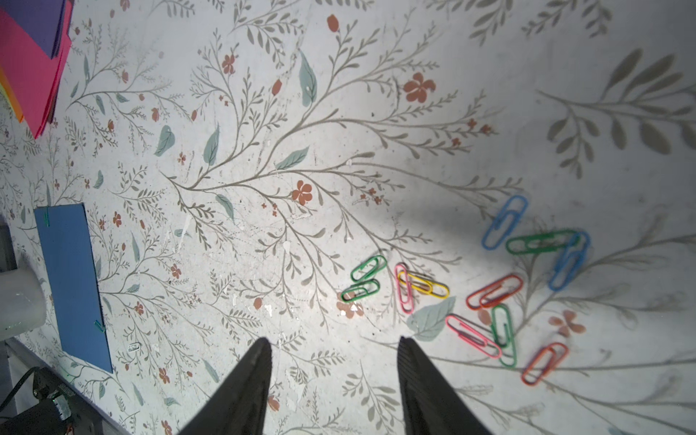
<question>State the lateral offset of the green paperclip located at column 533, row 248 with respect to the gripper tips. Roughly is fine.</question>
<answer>right by 91 mm</answer>
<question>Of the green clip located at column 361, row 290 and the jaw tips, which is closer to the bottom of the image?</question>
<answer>the jaw tips</answer>
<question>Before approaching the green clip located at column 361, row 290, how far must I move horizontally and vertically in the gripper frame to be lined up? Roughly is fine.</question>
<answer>right by 14 mm, down by 23 mm</answer>
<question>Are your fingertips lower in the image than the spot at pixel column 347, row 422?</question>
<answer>no</answer>
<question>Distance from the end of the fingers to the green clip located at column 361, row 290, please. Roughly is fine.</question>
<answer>62 mm</answer>
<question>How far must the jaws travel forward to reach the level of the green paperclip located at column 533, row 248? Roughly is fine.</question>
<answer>34 mm</answer>
